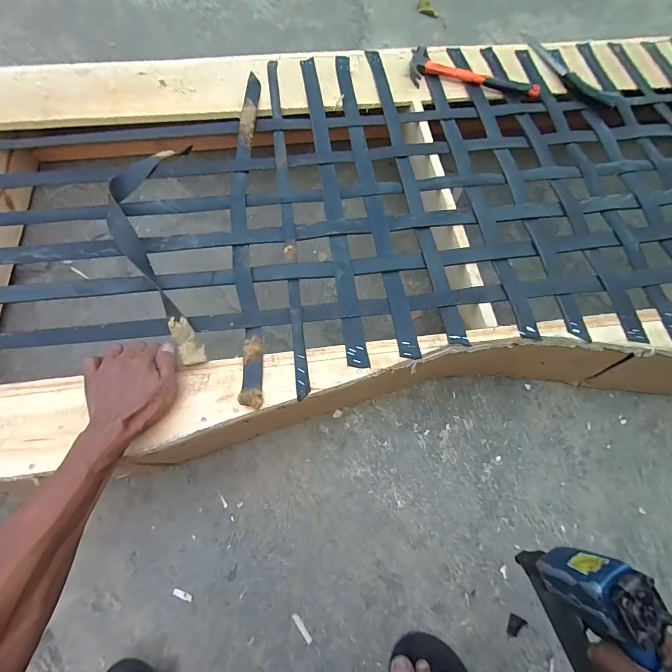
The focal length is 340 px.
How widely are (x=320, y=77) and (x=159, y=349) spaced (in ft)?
2.054

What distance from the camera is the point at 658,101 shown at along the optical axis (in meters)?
0.682

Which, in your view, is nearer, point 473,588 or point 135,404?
point 135,404

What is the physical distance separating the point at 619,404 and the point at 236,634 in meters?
0.715

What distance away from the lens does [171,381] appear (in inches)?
16.28

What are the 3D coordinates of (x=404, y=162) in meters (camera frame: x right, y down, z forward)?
(0.122, -0.308, 0.608)

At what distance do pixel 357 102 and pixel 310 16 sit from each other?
0.619m

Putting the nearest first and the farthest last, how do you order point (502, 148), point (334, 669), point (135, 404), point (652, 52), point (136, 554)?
point (135, 404)
point (334, 669)
point (136, 554)
point (502, 148)
point (652, 52)

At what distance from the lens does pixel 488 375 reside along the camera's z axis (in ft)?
2.037

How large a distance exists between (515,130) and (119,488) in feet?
3.052

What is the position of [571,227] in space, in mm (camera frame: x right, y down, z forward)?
(382, -176, 554)

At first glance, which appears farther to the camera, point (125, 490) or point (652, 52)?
point (652, 52)

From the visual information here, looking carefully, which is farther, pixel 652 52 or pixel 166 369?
pixel 652 52

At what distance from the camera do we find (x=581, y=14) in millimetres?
1081

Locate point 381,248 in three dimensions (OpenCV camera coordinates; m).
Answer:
(0.071, -0.137, 0.537)

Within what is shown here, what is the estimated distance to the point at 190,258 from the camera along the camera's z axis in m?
0.654

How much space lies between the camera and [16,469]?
40.6cm

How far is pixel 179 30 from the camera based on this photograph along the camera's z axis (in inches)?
39.41

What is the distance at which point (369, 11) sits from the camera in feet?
3.432

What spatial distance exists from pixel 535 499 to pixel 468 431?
13.9 cm

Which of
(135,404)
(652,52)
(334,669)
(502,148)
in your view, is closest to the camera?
(135,404)

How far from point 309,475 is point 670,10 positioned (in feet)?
5.823

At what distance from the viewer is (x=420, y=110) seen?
671mm
